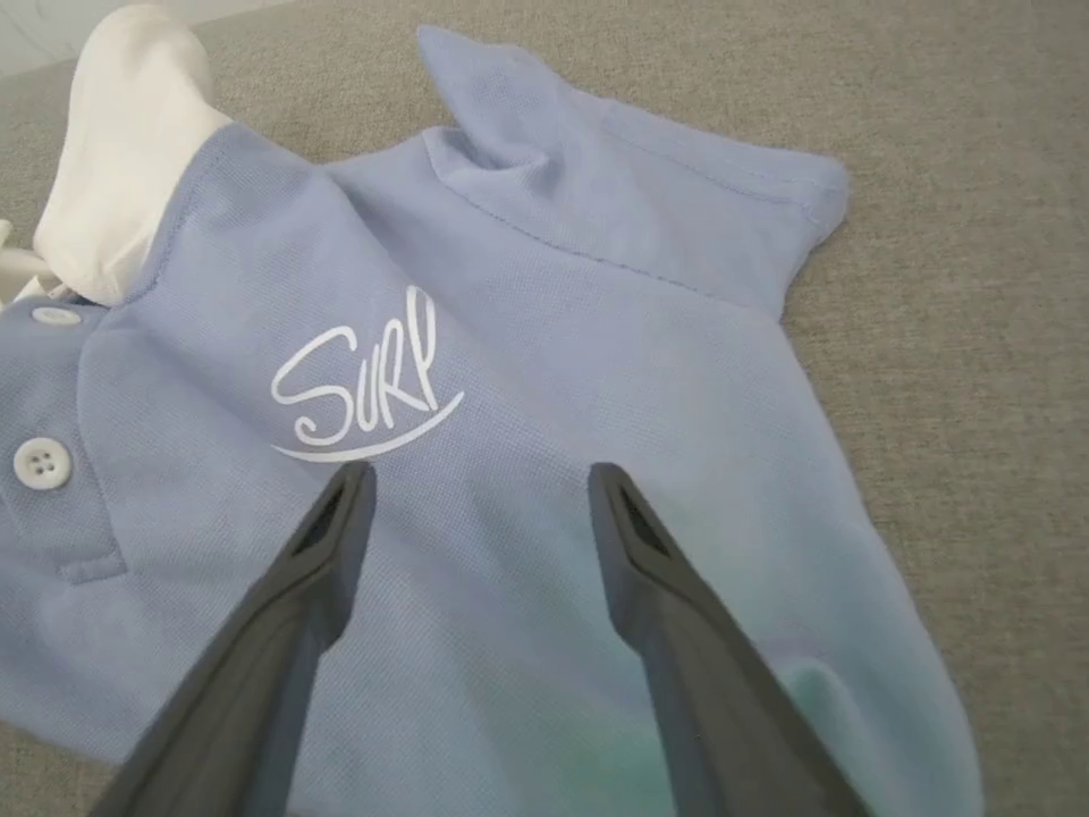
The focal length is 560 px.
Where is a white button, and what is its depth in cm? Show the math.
Pixel: (44, 461)
Endpoints: (14, 464), (70, 464)
Apparent size = 70 − 14 = 56 px
Real size ≈ 1.3 cm
Distance from the camera = focal length × real size / apparent size = 560 × 1.3 / 56 = 13.0 cm
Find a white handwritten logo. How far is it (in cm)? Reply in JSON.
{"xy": [377, 389], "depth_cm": 14.1}
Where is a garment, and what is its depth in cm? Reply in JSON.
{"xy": [472, 308], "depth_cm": 15.6}
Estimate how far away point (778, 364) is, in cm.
13.6
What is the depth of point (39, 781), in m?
0.15
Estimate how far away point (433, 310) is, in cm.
14.4
